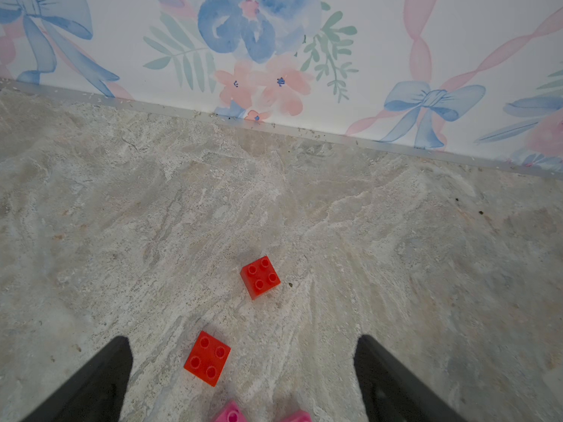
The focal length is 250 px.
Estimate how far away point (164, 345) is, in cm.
24.0
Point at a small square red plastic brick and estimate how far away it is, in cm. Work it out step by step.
Position in the image: (210, 351)
Opposite edges: (191, 350), (223, 366)
Apparent size = √((223 − 191)² + (366 − 350)²) = 36 px
Actual size ≈ 3.1 cm
Distance = focal length × actual size / apparent size = 250 × 3.1 / 36 = 21.5 cm
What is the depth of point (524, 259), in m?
0.357
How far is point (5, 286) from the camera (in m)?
0.245
